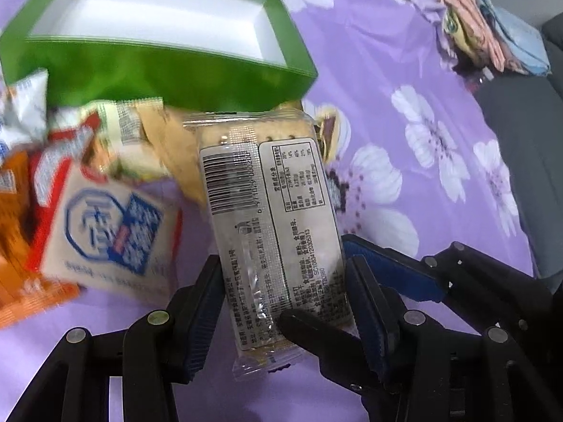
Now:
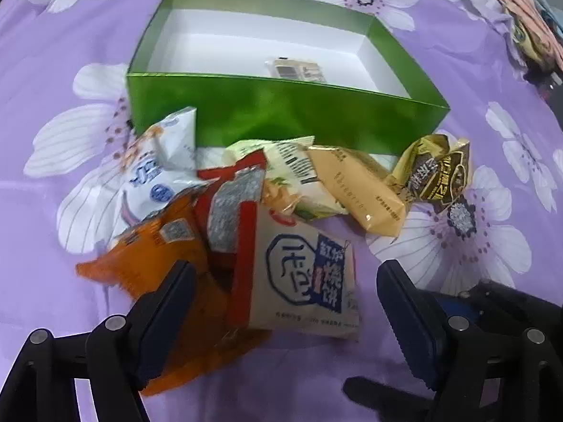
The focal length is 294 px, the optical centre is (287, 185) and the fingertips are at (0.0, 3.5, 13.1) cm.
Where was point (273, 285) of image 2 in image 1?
[69, 238]
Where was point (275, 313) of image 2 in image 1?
[67, 266]
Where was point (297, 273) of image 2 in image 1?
[98, 230]
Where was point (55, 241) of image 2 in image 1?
out of view
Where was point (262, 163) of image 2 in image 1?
[95, 123]
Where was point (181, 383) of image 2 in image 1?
[6, 325]
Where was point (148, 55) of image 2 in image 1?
[31, 21]
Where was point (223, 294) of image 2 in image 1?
[25, 243]
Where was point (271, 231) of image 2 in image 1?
[78, 187]
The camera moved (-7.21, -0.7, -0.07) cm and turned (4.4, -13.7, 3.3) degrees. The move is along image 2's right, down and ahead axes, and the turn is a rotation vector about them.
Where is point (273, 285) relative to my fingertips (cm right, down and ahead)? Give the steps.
In image 1: (69, 238)
Lens distortion: too large to triangulate
Depth ≈ 14.0 cm
Right of the camera ≈ -0.7 cm
Down from the camera ≈ 5.0 cm
Offset = (right, down, depth) - fingertips = (-0.7, 5.0, 14.0) - (0.0, 3.5, 13.1) = (-0.7, 1.5, 0.9) cm
Between the fingers? maybe
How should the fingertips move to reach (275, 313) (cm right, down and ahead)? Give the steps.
In image 1: (67, 266)
Lens distortion: too large to triangulate
Depth ≈ 13.1 cm
Right of the camera ≈ -0.6 cm
Down from the camera ≈ 6.1 cm
Offset = (right, down, depth) - fingertips = (-0.6, 6.1, 13.1) - (0.0, 3.5, 13.1) = (-0.6, 2.6, 0.0) cm
Between the fingers? no
